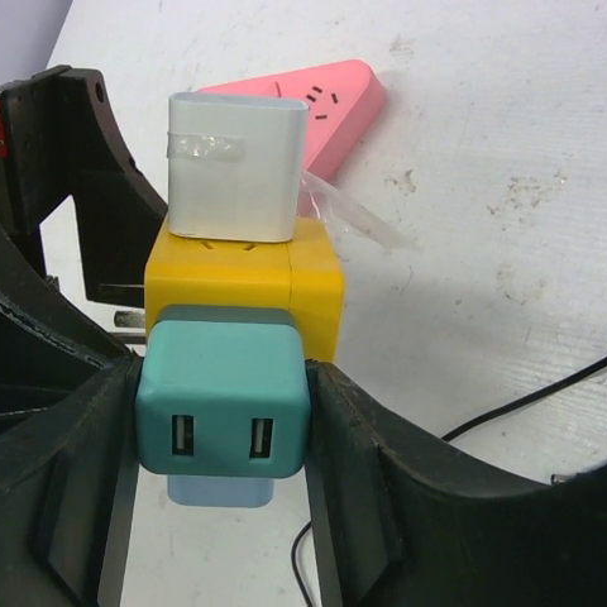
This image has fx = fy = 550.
For a 90 mm opening, is the teal plastic two-port plug @ (224, 405) narrow enough? Answer yes or no. Answer: yes
